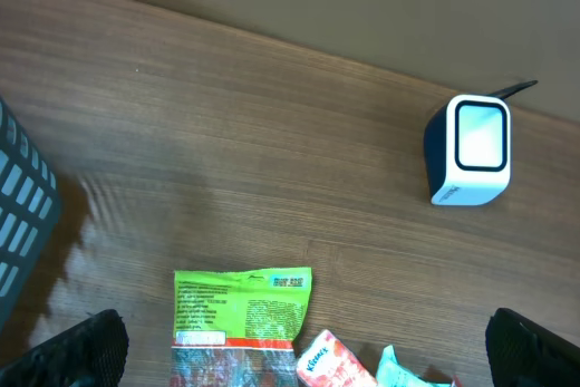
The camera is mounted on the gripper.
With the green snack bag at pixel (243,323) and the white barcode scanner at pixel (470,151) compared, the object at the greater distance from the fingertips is the white barcode scanner.
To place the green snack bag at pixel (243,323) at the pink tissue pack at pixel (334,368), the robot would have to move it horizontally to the right in the image.
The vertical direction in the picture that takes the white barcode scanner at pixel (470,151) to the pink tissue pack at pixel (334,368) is down.
